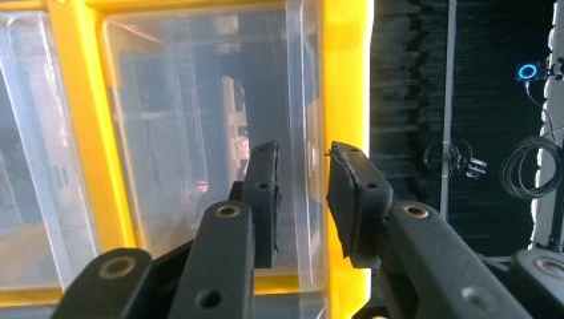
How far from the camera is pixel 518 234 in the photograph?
2028 mm

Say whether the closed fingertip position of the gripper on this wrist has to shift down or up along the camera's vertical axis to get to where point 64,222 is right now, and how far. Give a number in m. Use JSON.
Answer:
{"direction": "down", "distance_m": 0.019}

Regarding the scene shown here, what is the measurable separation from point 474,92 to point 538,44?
0.514m

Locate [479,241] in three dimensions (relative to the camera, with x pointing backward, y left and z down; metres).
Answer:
(-2.021, -1.403, 0.571)

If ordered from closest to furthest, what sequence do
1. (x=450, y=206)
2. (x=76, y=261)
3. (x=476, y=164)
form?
(x=76, y=261), (x=476, y=164), (x=450, y=206)

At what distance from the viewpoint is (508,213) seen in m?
2.007

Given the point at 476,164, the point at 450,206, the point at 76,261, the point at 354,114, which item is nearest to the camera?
the point at 354,114

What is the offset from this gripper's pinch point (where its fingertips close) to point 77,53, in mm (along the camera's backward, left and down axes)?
(0, 89, -50)

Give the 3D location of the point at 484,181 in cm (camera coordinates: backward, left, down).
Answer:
(-195.0, -138.9, 14.3)

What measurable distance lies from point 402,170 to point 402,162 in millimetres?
54

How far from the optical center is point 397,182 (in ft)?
6.370

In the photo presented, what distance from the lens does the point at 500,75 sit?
185.8 cm

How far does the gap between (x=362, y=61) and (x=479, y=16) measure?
2300 mm

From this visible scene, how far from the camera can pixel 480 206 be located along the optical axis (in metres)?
1.992

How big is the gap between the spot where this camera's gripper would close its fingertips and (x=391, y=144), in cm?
193.4

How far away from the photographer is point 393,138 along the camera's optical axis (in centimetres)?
189.5

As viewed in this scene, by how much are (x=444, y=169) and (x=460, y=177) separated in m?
0.149

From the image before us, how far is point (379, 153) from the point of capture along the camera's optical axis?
1916 mm

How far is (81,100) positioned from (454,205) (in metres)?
2.294

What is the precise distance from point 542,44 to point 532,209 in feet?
3.640

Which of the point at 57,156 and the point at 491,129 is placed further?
the point at 491,129

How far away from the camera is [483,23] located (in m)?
1.829

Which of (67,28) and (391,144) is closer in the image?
(67,28)

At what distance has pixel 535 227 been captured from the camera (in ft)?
6.690

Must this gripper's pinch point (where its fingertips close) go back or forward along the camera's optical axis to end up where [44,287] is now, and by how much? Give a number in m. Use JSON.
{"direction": "forward", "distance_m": 0.022}

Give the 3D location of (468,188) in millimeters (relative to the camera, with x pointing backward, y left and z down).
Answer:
(-1964, -1289, 190)

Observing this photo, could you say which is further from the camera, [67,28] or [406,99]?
[406,99]
